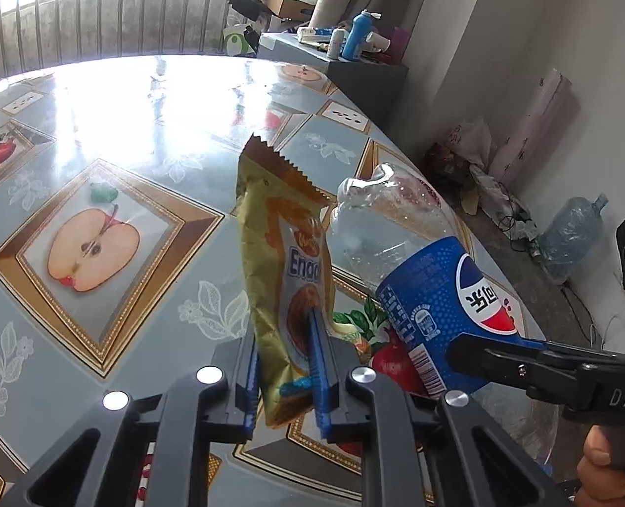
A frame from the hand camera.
Question: Looking at this photo, what's the depth of the surface at <138, 272> in m? Tell me briefly.
Answer: The camera is 0.17 m from the surface at <138, 272>.

Question: what's the real distance the surface at <98, 201> to the surface at <415, 139>
Report lengths in m. Tell me briefly.
Answer: Around 1.38 m.

Question: What's the depth to the surface at <148, 22> in m? Tell me briefly.
Answer: The camera is 1.36 m from the surface at <148, 22>.

Question: Between the surface at <415, 139> and the surface at <98, 201>, what's closest to the camera? Tell me briefly.
Answer: It looks like the surface at <98, 201> is nearer.

Question: Less than 0.55 m between the lens and the surface at <491, 107>?
Answer: Nope

Question: camera-to-surface at <147, 25> minus camera-to-surface at <363, 175> in m? Tell me briefly.
Answer: I'd say 1.08 m.

Question: Find the real distance, not the image one, between the surface at <363, 175> and the surface at <138, 272>. Report lengths in m. Tell me briefly.
Answer: About 0.23 m.

Question: What is the true 3D distance from the surface at <147, 25> to the surface at <148, 22> in m? Tell me briefly.
Answer: ~0.02 m

